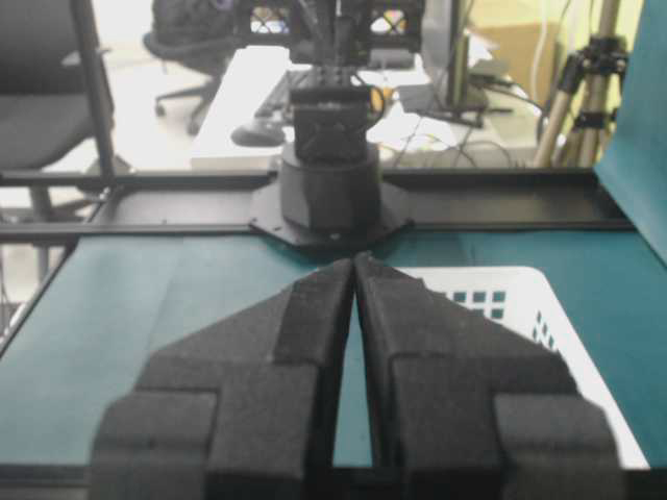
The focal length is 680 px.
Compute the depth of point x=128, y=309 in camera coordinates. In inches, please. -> 26.1 in
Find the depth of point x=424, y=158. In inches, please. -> 46.3 in
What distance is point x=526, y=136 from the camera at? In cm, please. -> 128.3 cm
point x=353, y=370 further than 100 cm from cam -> No
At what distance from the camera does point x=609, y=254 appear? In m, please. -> 0.771 m
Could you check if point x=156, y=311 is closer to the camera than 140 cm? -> Yes
